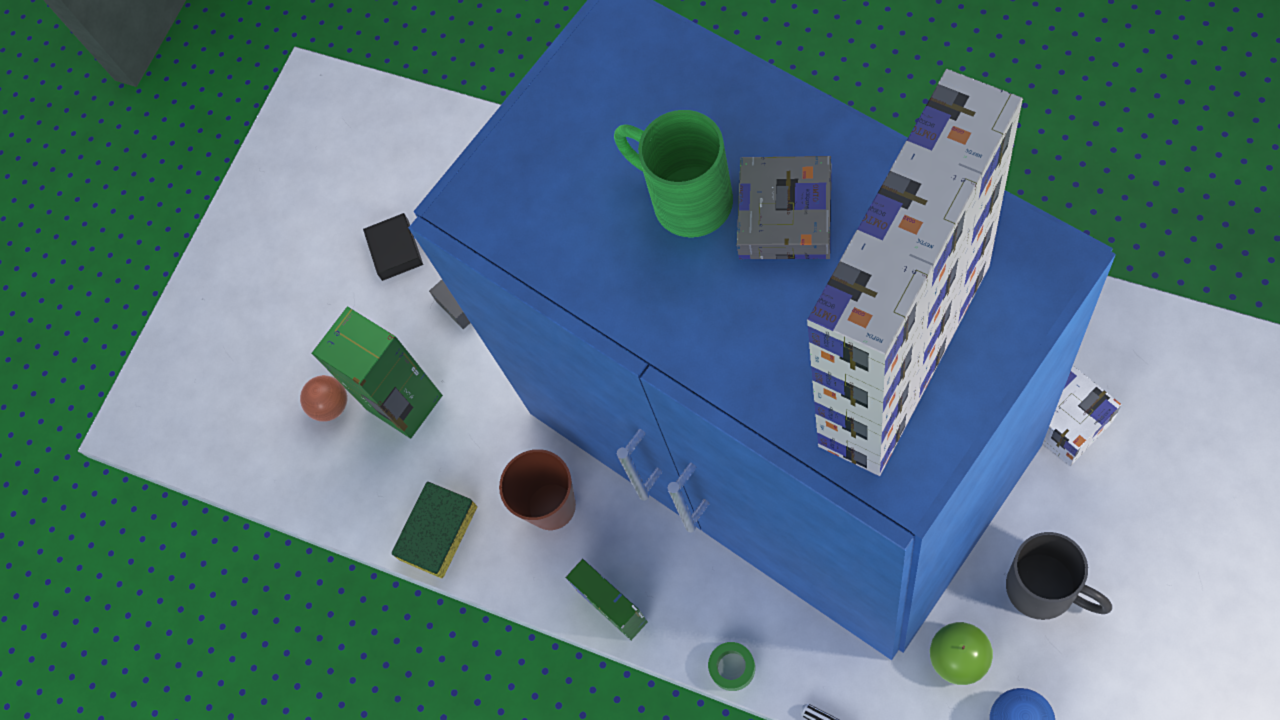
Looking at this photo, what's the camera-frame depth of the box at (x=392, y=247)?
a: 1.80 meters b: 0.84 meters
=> a
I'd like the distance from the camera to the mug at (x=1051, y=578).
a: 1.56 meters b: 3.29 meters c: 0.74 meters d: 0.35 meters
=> a
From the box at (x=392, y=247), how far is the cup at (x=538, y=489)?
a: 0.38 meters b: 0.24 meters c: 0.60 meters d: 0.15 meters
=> a
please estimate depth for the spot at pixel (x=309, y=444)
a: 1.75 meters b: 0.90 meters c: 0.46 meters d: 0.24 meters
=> a
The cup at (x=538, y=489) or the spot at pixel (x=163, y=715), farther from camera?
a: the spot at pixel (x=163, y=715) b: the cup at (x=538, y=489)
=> a
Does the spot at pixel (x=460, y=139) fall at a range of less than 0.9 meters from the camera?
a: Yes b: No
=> b
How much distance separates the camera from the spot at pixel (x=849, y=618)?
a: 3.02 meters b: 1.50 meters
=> b
